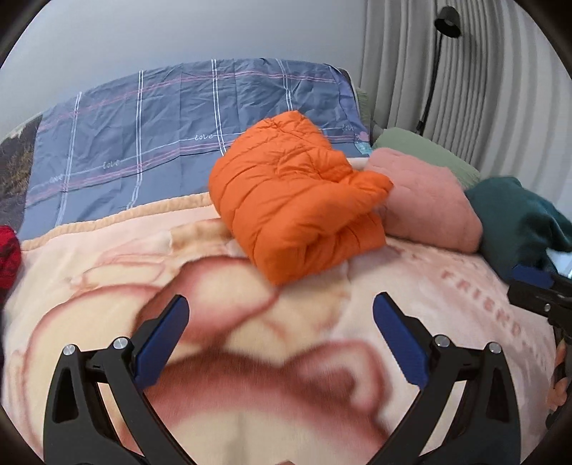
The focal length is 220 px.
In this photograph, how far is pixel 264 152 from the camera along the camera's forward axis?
30.8 centimetres

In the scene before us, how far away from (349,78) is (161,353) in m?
1.271

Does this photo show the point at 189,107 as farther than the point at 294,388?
Yes

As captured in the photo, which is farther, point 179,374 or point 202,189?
point 202,189

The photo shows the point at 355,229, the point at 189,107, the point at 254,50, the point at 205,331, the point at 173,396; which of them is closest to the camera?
the point at 173,396

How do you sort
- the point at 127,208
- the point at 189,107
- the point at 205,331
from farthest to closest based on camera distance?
the point at 189,107 > the point at 127,208 > the point at 205,331

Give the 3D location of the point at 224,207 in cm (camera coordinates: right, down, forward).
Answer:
(-7.9, -3.3, 28.0)

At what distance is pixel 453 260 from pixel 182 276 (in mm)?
420

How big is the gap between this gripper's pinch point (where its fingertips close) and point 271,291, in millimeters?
109

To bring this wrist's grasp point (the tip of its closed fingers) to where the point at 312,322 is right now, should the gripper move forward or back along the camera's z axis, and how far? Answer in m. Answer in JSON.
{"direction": "forward", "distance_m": 0.074}

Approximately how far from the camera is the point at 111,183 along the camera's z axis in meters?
0.560

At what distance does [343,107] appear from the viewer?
35.51 inches

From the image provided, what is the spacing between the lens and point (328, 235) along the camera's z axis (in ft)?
0.855

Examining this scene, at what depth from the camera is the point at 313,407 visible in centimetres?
13.7

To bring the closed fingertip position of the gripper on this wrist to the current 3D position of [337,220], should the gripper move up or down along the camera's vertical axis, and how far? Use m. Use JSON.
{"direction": "up", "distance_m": 0.048}

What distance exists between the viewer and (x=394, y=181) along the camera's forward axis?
0.376 m

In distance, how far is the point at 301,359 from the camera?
173 millimetres

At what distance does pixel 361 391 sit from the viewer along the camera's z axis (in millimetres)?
147

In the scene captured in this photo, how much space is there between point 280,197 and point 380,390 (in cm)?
21.5

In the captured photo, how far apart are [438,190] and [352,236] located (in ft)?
0.744

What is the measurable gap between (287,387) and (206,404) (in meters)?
0.070

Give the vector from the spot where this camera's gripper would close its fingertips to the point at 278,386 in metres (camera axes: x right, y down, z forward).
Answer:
(-0.005, 0.092, 0.022)

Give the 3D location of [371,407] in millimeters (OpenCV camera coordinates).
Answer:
(73, 147, 133)

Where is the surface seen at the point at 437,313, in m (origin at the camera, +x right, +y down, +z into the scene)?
(0.183, 0.096, 0.208)

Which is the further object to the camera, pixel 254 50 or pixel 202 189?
pixel 254 50

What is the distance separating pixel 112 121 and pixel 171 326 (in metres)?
0.888

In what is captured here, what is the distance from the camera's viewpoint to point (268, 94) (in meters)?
0.785
